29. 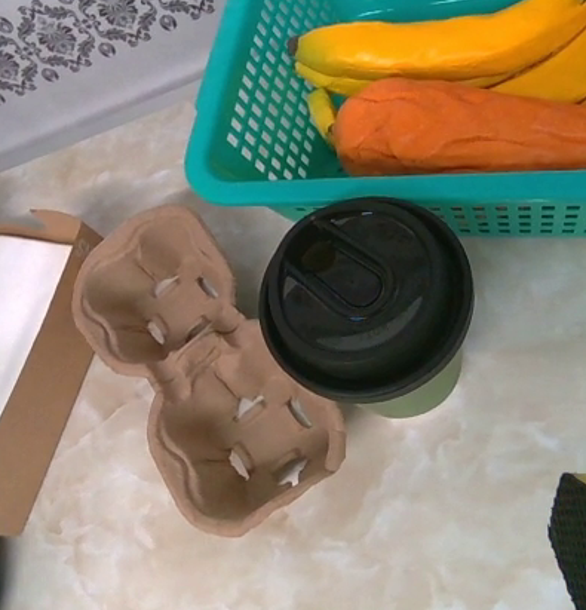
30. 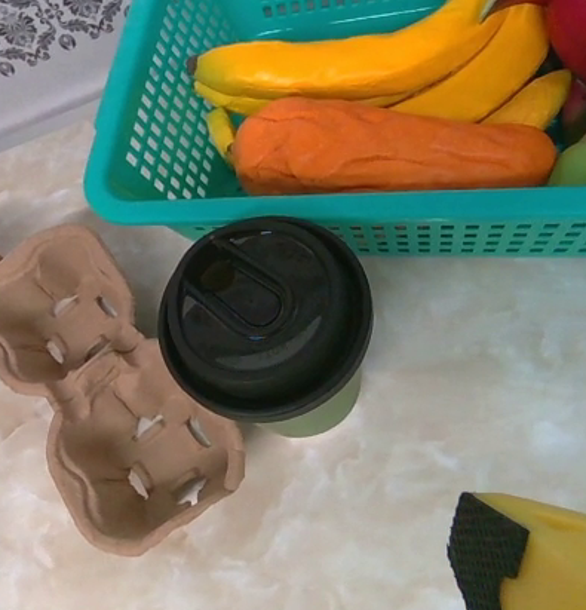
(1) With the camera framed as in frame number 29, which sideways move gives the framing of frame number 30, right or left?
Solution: right
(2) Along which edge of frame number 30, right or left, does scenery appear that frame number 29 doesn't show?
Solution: right
